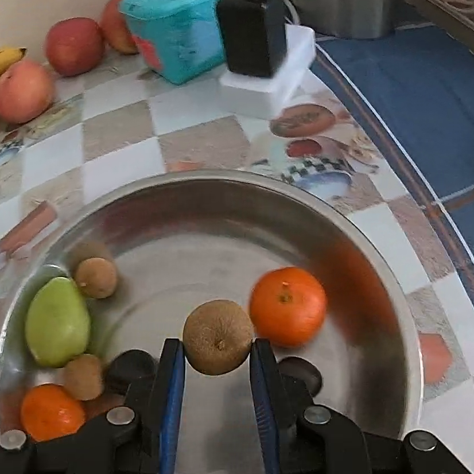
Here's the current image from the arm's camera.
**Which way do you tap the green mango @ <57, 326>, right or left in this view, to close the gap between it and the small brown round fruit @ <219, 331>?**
right

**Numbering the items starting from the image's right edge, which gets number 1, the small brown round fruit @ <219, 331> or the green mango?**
the small brown round fruit

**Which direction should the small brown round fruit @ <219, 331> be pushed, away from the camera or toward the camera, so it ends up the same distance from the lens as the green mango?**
away from the camera

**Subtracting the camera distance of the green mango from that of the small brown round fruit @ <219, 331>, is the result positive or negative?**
negative

